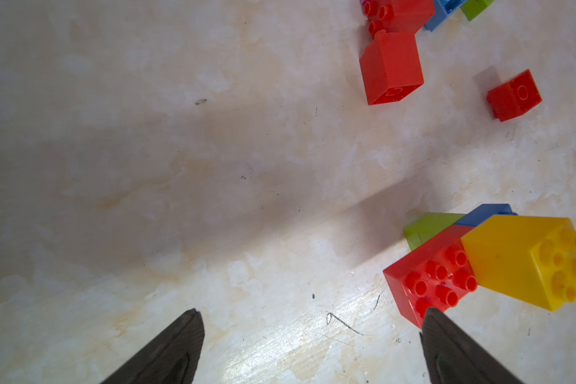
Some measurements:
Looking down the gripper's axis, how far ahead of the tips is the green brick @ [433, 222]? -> Approximately 93 mm.
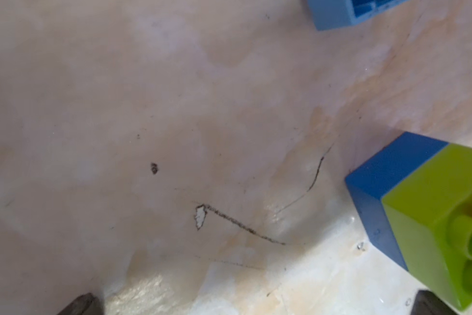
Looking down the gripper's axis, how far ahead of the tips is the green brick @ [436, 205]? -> Approximately 9 mm.
